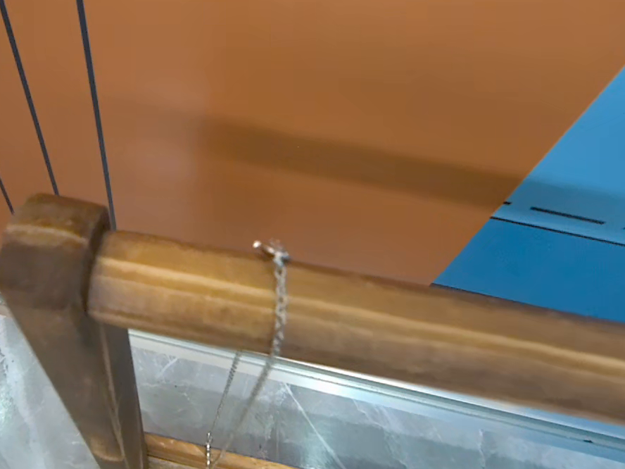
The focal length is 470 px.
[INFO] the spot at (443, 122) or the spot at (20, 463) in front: The spot at (443, 122).
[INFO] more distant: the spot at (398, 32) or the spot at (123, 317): The spot at (398, 32).
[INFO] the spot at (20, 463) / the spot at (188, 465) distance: 4.0 in.
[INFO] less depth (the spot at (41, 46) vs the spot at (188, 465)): The spot at (41, 46).
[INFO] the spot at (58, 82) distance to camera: 8.0 in.
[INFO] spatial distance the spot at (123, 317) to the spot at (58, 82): 6.7 in.
